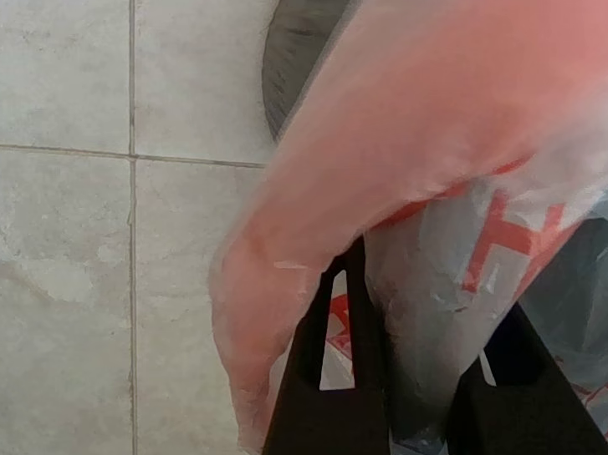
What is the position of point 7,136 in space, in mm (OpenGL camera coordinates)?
(-175, 54, -339)

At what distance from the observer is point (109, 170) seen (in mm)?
355

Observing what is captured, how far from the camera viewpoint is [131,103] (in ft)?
1.127

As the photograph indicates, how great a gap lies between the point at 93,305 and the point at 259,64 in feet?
0.656

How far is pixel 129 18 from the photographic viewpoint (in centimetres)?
32.6

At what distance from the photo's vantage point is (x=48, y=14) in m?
0.319

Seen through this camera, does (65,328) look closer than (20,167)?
No

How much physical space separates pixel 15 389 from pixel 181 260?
15.2 cm

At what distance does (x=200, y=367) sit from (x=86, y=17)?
25.0 cm

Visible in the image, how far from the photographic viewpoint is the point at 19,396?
40.1 cm

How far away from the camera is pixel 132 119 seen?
0.347m

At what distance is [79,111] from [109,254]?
0.310 feet

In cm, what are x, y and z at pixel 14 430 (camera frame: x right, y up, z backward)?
(-21.1, -15.0, -41.0)

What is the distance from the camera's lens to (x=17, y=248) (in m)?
0.364

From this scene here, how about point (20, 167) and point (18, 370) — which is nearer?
point (20, 167)

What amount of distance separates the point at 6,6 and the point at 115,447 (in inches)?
12.40

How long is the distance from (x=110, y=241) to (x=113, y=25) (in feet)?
0.444

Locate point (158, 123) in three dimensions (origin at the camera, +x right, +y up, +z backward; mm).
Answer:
(-90, 65, -350)

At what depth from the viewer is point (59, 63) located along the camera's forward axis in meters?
0.329

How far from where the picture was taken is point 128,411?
1.379ft
